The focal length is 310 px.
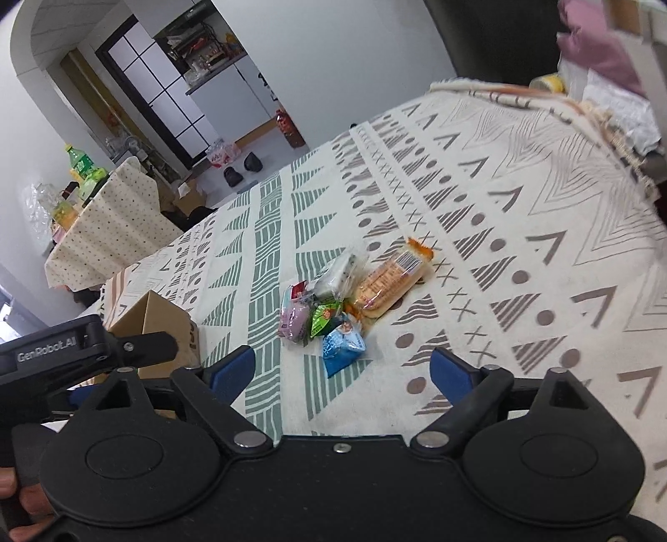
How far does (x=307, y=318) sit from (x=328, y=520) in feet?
0.922

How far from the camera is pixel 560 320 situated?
0.205m

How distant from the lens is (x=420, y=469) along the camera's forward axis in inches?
1.90

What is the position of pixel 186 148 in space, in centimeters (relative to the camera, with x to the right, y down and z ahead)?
(-173.0, -141.3, 298.0)

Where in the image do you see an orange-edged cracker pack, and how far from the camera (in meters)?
[388, 279], 0.300 meters

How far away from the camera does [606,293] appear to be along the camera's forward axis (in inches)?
7.42

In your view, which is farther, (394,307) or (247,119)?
(247,119)

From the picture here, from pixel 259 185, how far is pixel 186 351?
434mm

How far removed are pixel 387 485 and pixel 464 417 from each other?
0.028m

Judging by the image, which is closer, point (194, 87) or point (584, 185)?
point (584, 185)

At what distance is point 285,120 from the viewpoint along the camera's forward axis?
5.852 ft

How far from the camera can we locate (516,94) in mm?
374

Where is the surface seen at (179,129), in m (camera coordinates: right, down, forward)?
(-1.762, -1.573, 2.798)

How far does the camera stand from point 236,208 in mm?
663

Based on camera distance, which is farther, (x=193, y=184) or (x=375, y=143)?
(x=193, y=184)

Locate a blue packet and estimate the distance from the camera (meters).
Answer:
[342, 344], 0.273 meters

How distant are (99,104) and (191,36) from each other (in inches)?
49.10

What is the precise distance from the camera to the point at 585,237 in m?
0.228

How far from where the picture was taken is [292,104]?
1.403 m
